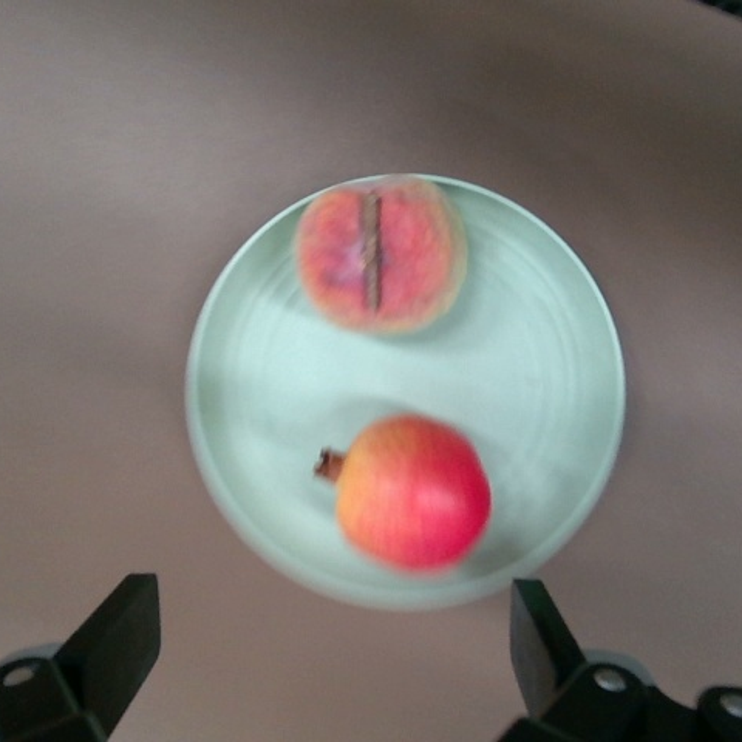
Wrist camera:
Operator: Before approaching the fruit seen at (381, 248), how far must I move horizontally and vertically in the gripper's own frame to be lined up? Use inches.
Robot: 0.5 inches to the right, 4.0 inches up
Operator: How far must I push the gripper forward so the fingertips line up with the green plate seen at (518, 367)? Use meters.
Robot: 0.167 meters
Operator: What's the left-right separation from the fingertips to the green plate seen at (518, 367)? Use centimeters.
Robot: 8.8 centimeters to the right
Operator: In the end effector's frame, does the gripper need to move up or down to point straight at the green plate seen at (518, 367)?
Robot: up
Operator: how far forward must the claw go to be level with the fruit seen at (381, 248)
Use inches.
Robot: 4.0 inches
